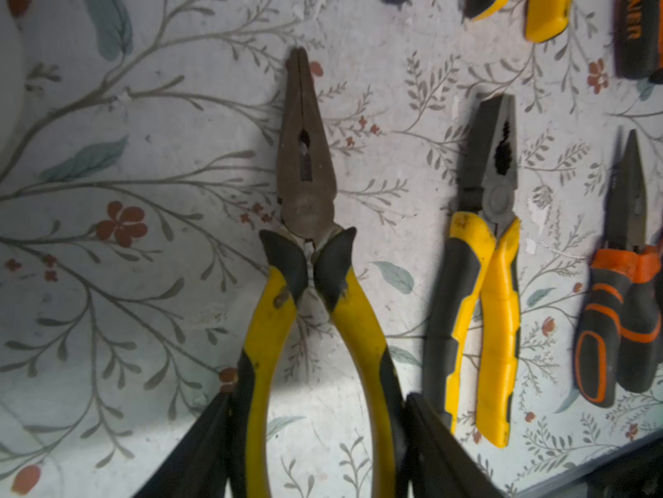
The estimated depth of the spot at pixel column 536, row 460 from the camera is 199 mm.
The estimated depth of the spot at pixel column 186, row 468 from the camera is 62 mm.
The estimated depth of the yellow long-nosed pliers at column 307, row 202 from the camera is 91 mm.
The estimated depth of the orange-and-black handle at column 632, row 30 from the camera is 164 mm.
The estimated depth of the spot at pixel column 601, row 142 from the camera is 182 mm.
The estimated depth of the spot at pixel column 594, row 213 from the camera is 188 mm.
